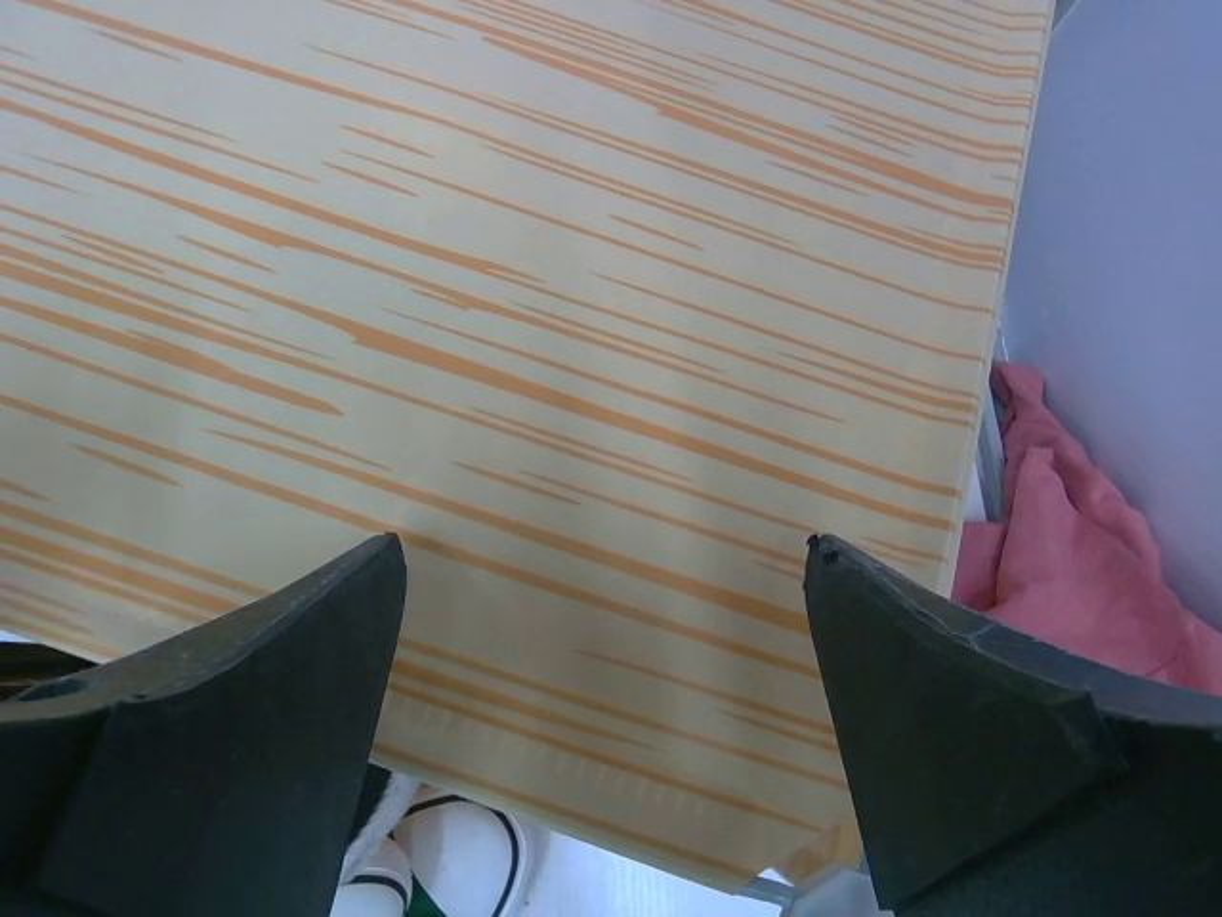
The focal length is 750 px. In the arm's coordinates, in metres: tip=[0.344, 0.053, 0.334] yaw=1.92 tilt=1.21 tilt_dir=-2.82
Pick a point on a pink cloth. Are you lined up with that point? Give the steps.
Pink cloth: at (1066, 574)
Spot straight below the gripper: (597, 557)
Offset right in the picture: about 0.309 m
Offset up in the picture: about 0.044 m (measured parallel to the ground, though from here the point appears below the landing spot)
Picture right, in the arm's axes = (cos(yaw), sin(yaw)) = (cos(1.92), sin(1.92)) = (-0.342, 0.940)
Picture up, in the arm's axes = (-sin(yaw), cos(yaw)) = (-0.940, -0.342)
Move = offset right * picture right + offset up * picture up = 0.309 * (-0.342, 0.940) + 0.044 * (-0.940, -0.342) = (-0.147, 0.275) m
Goal = tip + move = (0.344, 0.053) + (-0.147, 0.275) = (0.197, 0.328) m
Length of the move = sqrt((-0.147)^2 + 0.275^2) = 0.312 m
Lined up (within 0.02 m)? 0.312 >= 0.02, so no
